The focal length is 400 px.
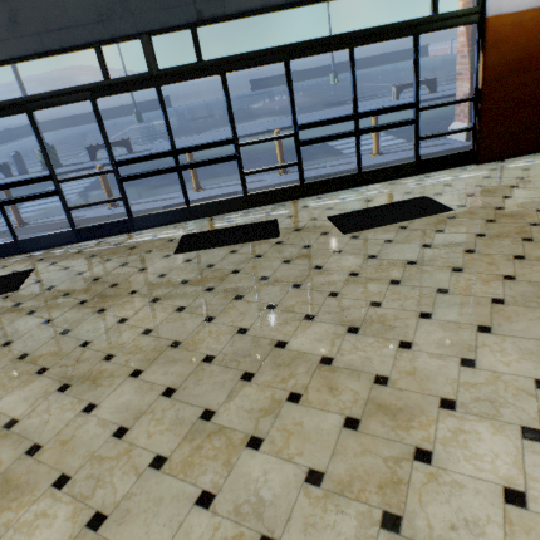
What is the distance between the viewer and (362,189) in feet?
22.7

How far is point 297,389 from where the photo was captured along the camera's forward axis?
295cm

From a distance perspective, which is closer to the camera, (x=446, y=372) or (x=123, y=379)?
(x=446, y=372)

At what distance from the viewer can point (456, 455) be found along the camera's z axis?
2.33m

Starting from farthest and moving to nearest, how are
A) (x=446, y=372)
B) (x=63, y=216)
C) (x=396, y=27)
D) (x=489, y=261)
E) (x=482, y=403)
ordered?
(x=63, y=216) > (x=396, y=27) > (x=489, y=261) > (x=446, y=372) > (x=482, y=403)

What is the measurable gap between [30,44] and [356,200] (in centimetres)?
527

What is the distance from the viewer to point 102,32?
544 centimetres

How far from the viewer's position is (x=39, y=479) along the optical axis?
2.58m

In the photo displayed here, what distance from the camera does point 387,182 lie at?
6998mm

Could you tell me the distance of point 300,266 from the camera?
15.3 ft

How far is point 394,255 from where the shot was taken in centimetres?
456

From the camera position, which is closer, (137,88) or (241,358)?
(241,358)

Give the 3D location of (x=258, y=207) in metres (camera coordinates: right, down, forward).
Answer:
(-0.22, -1.09, 6.93)

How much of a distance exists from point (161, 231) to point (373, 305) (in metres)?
4.11

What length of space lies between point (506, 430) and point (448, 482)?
1.72 ft

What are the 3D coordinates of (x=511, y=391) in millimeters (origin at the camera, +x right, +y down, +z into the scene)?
(1530, 765, 2672)

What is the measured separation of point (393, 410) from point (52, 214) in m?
9.54

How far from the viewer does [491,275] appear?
390cm

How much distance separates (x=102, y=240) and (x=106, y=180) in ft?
7.33

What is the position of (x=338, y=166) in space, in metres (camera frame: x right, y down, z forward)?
(1.44, -2.22, 8.58)

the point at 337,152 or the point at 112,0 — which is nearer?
the point at 112,0

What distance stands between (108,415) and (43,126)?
6105 cm

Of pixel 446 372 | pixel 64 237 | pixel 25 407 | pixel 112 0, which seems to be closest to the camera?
pixel 446 372
